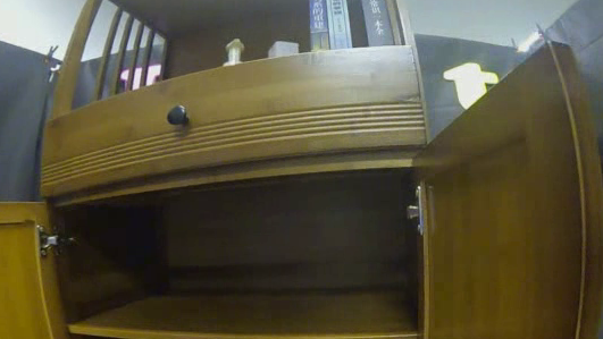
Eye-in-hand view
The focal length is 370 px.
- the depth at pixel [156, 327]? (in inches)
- 18.4 inches
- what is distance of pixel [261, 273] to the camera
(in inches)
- 30.3 inches
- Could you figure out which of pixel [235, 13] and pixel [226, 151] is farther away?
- Pixel [235, 13]
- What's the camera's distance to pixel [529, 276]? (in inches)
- 5.2 inches
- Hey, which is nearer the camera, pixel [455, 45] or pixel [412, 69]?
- Pixel [412, 69]
